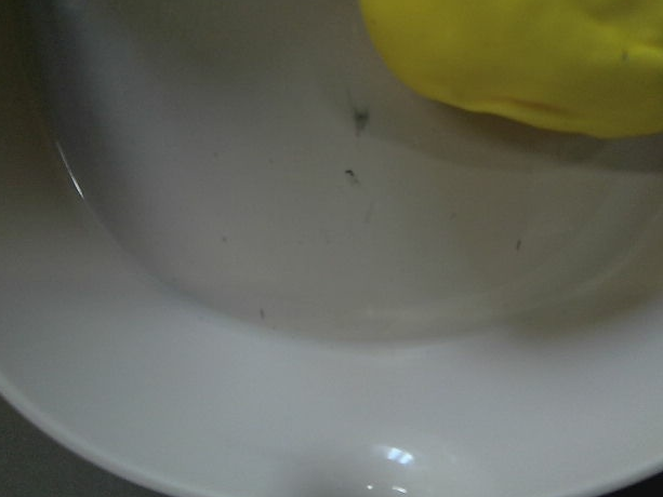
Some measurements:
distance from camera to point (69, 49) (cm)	14.1
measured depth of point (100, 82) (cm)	14.2
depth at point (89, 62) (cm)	14.1
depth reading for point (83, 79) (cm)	14.2
